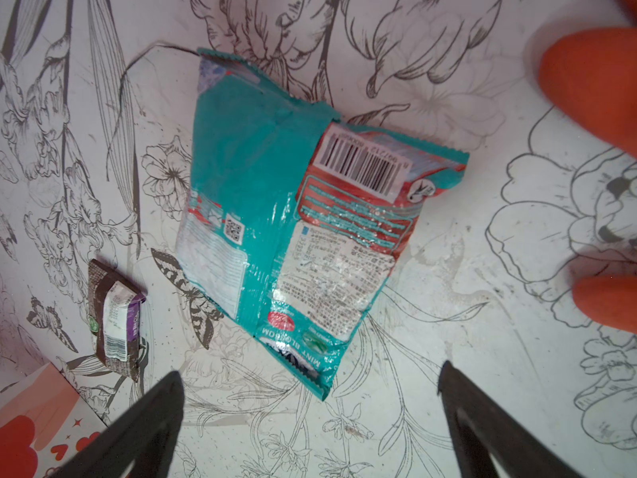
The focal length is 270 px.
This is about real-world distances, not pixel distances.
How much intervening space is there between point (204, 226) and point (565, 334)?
18.8 centimetres

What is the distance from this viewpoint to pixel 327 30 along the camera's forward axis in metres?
0.12

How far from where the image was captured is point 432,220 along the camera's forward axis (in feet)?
0.45

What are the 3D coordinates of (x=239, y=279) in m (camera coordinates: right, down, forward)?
(-0.045, 0.021, 0.151)

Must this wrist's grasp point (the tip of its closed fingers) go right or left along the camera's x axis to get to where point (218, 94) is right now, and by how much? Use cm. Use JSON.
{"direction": "left", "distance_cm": 4.1}

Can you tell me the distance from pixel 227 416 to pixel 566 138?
0.31m

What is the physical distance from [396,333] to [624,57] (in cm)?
14.2

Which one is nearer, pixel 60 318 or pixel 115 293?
pixel 115 293

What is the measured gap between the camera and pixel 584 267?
12.2 centimetres

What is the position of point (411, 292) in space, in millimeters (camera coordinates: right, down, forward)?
(52, 28, 154)

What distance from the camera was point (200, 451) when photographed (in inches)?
11.65

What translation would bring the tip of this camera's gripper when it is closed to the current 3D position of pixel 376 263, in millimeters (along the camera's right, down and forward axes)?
(31, -38, 33)

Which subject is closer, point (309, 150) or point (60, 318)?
point (309, 150)

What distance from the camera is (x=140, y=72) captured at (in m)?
0.17

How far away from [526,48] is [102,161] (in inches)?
10.57

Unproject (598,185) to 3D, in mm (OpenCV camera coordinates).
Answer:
(113, -21, 111)

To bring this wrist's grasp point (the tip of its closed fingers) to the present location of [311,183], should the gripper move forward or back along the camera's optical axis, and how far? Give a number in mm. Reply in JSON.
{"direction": "forward", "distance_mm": 18}

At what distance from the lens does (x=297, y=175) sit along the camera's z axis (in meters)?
0.11

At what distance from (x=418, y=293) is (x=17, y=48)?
0.34 m

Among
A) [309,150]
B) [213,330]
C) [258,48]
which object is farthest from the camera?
[213,330]

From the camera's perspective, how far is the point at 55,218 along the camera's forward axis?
0.825 ft

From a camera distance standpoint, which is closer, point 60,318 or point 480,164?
point 480,164

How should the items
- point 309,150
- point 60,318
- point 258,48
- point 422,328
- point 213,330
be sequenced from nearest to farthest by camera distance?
1. point 309,150
2. point 258,48
3. point 422,328
4. point 213,330
5. point 60,318

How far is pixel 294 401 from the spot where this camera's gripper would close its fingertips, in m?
0.14

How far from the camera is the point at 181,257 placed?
0.554ft

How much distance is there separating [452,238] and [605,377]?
94 mm

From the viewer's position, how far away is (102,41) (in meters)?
0.17
